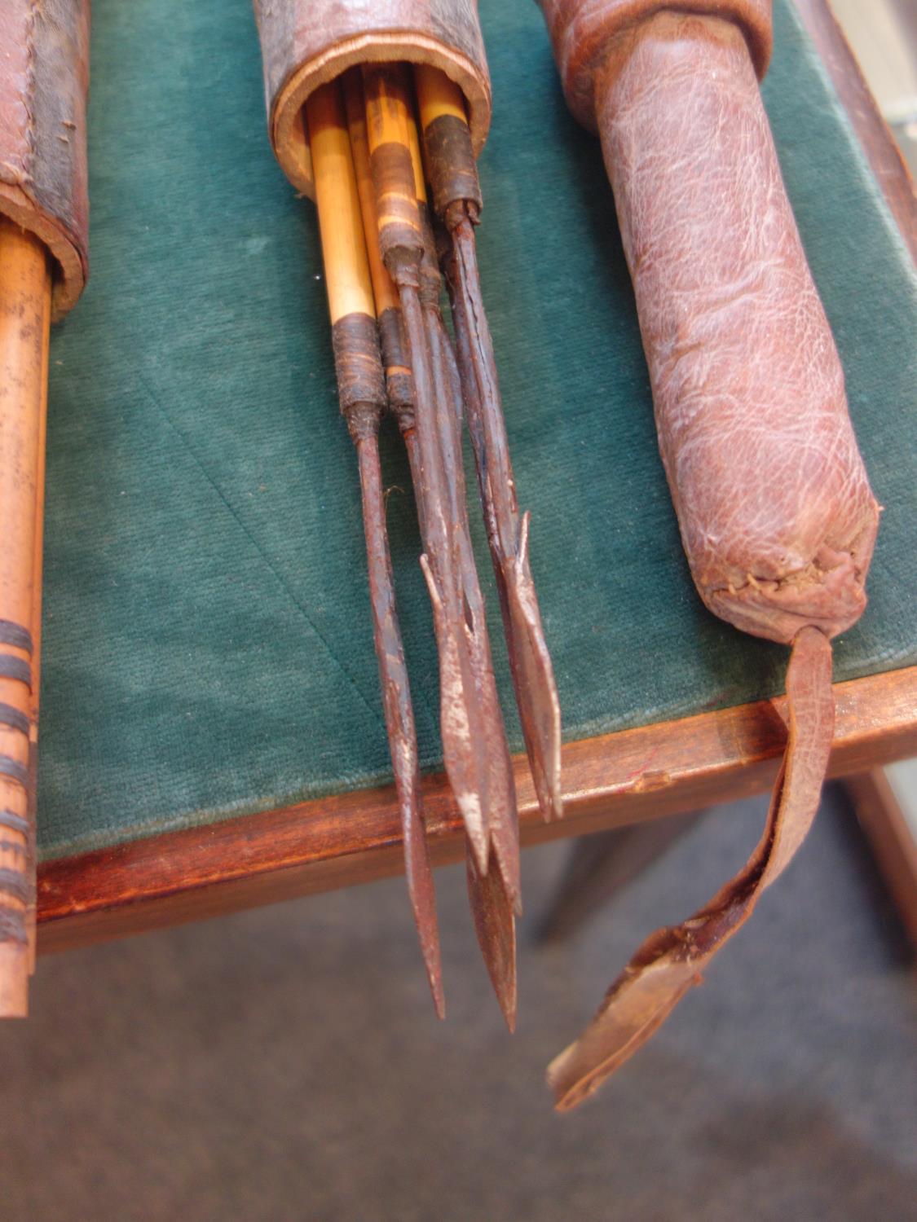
Query: Can you tell how far the spot at (237, 51) is from the camera?
[A] 54 centimeters
[B] 76 centimeters
Result: A
Query: Can you tell how far the leather tie strap at pixel (728, 907) is from the camera?
[A] 28 centimeters
[B] 40 centimeters
[C] 83 centimeters
[D] 58 centimeters
Result: B
Query: Can you tell how far the leather quiver rim at pixel (368, 54) is from the camera?
[A] 41 centimeters
[B] 19 centimeters
[C] 9 centimeters
[D] 90 centimeters
Result: A
